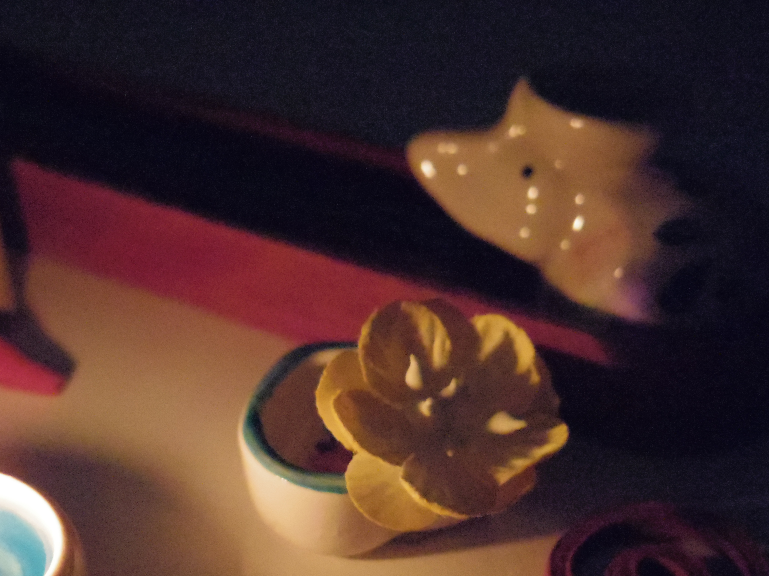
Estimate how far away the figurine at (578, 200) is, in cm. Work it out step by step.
Edge pixels: (419, 134), (683, 312)
Real size ≈ 4.5 cm
Size in the image = sqrt((683 - 419)^2 + (312 - 134)^2) = 318 px
Focal length ≈ 1410 px
Distance from the camera = focal length * real size / size in the image = 1410 * 4.5 / 318 = 20.0 cm
